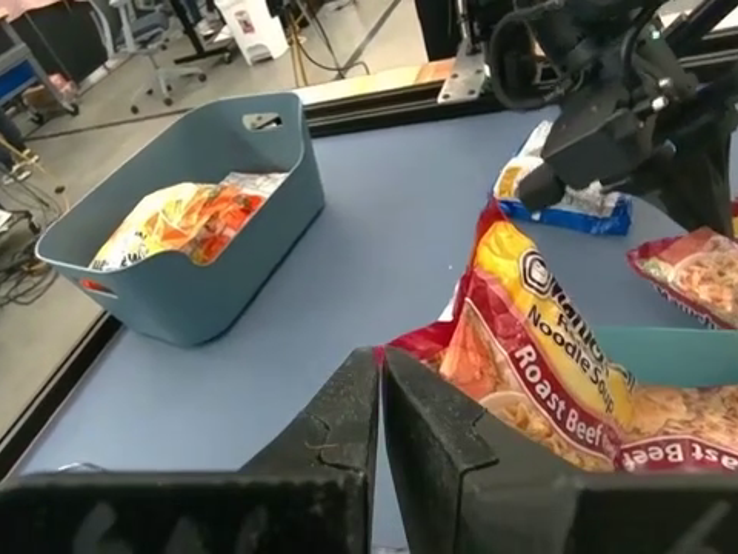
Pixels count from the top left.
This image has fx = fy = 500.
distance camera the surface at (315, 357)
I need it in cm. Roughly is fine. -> about 40 cm
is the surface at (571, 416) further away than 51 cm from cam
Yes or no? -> no
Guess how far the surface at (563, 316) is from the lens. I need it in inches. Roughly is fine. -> about 9 in
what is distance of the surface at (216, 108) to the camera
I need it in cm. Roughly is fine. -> about 57 cm
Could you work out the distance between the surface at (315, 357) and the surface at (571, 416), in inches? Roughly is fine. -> about 9 in
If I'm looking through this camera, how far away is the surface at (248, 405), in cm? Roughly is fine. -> about 39 cm
